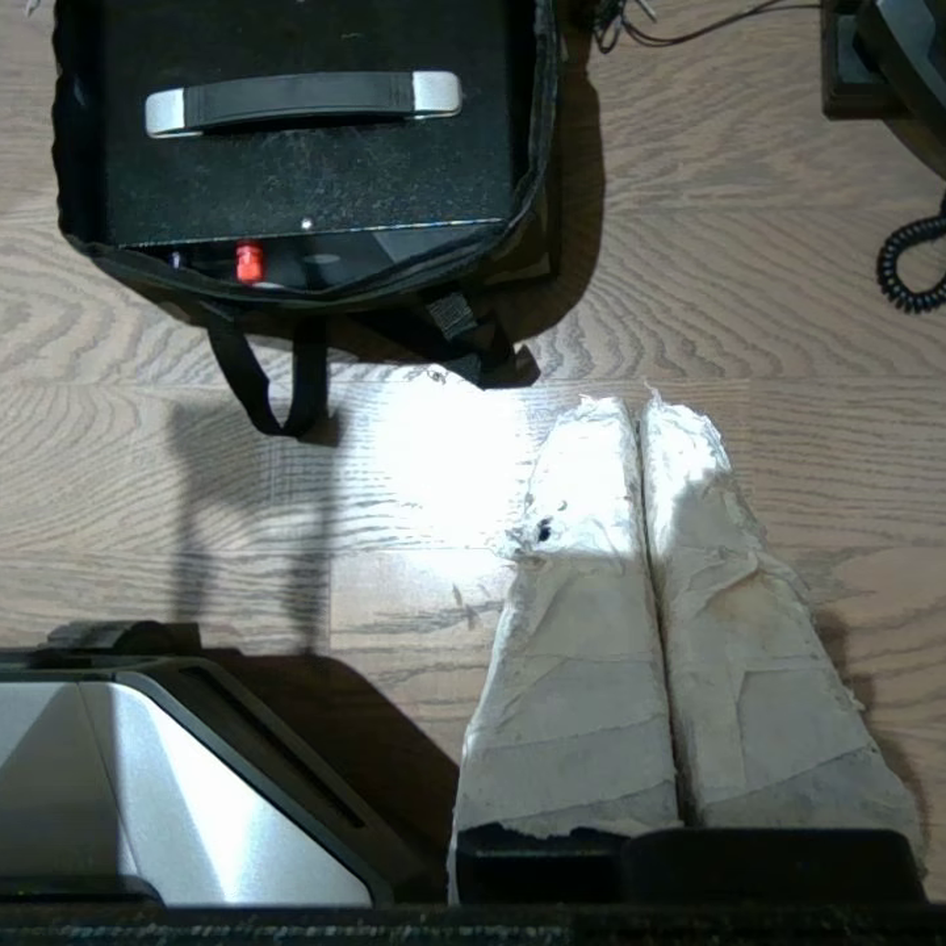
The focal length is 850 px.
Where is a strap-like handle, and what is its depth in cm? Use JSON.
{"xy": [373, 96], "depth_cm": 52.2}
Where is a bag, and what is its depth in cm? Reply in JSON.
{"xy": [302, 139], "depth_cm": 53.3}
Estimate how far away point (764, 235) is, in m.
0.67
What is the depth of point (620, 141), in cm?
68.2
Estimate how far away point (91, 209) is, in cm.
52.9
